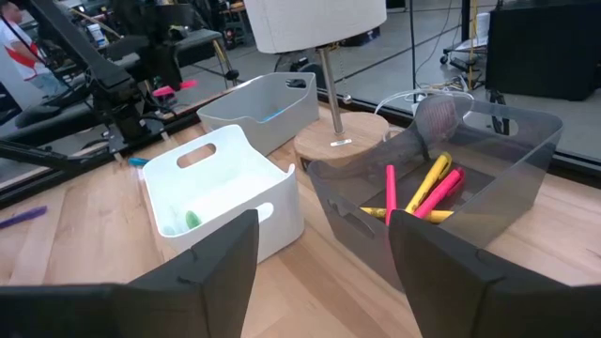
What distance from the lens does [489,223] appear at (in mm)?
250

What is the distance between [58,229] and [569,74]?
96.62 inches

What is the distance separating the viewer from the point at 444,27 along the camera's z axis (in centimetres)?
392.5

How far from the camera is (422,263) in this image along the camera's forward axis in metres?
0.084

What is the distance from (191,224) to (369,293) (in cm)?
24.2

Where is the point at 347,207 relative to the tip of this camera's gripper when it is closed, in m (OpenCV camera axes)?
(0.030, 0.012, 0.136)

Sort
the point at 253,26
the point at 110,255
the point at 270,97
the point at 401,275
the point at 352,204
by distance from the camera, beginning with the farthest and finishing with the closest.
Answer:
the point at 270,97, the point at 110,255, the point at 253,26, the point at 352,204, the point at 401,275

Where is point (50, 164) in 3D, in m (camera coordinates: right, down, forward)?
(-0.513, -0.012, 0.622)

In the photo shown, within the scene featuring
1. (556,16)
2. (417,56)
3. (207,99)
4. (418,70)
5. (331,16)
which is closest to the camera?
(331,16)

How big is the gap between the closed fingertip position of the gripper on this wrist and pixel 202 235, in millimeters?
180

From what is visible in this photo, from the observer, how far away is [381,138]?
40.2 cm

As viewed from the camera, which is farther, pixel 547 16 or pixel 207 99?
pixel 547 16

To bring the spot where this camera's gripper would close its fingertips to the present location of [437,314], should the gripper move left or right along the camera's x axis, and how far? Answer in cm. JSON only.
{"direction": "right", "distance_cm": 2.5}

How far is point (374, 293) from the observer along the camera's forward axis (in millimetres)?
257

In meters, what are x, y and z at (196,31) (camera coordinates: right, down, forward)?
(-0.380, -0.524, 1.136)

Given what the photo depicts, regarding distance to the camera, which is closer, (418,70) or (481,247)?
(481,247)

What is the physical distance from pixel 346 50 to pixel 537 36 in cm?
305.5

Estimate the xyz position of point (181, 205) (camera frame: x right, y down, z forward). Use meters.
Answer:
(-0.162, 0.048, 0.424)

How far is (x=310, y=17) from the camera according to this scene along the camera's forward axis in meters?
0.299

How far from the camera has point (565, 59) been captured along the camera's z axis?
1.738 metres

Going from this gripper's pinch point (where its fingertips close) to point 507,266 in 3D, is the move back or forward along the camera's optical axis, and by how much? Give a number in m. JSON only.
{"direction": "back", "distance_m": 0.044}

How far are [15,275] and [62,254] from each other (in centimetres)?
5.9

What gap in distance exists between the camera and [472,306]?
0.212ft

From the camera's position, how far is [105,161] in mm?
674

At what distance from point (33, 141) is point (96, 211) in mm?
637

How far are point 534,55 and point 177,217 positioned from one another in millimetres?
2275

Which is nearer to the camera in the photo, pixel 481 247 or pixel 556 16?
pixel 481 247
